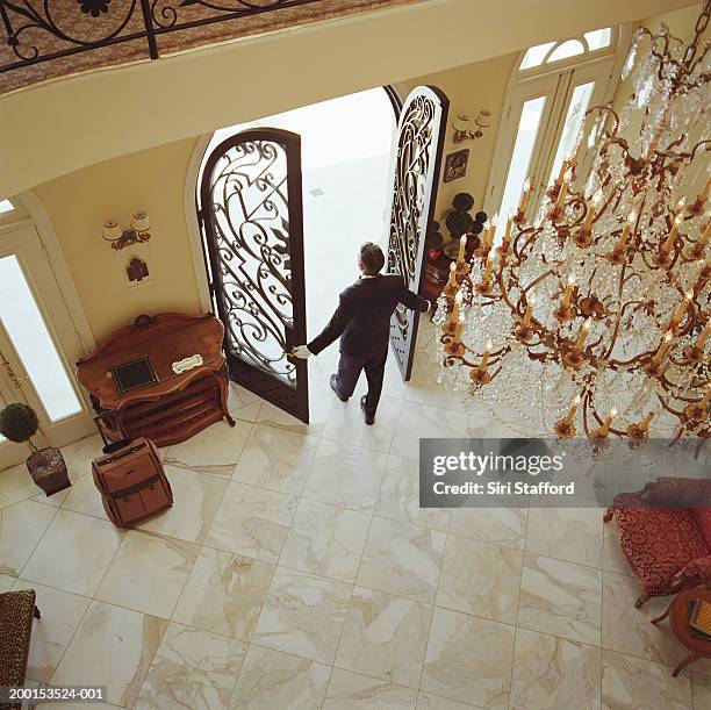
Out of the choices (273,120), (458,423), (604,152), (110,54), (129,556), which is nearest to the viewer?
(110,54)

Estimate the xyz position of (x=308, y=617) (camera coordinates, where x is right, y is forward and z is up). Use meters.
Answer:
(-0.35, 5.16, -1.93)

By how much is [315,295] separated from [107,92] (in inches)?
184

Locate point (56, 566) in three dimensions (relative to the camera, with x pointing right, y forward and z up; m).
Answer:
(-2.27, 5.32, -1.61)

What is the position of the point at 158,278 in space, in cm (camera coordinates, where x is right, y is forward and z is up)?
(-157, 558, 61)

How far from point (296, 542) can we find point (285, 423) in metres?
1.20

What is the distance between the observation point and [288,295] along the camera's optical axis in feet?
18.2

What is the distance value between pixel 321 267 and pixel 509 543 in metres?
3.81

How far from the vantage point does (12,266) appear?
4871 millimetres

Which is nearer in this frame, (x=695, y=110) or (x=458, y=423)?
(x=695, y=110)

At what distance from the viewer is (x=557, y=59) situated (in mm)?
6527

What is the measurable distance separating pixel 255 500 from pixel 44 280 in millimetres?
2368

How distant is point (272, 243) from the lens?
210 inches

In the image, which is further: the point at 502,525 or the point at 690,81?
the point at 502,525

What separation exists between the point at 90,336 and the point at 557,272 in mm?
3569

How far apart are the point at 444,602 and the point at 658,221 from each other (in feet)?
10.4

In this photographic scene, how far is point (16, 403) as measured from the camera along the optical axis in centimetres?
527

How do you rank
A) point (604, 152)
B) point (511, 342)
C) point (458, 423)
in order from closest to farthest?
point (511, 342)
point (604, 152)
point (458, 423)

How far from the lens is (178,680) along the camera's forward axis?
4816 millimetres

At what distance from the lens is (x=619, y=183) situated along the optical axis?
405 centimetres

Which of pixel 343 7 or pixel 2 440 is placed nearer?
pixel 343 7

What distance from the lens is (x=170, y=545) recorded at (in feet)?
18.0

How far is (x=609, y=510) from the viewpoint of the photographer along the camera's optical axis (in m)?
5.74
